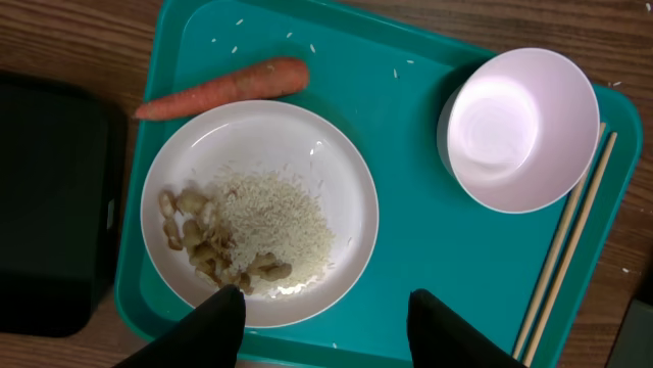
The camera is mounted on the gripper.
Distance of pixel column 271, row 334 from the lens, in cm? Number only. 30
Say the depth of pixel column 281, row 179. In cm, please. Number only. 27
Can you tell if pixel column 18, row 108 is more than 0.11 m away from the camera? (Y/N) Y
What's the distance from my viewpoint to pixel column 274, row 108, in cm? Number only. 25
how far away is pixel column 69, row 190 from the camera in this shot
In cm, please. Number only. 26
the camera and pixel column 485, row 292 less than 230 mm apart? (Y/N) N
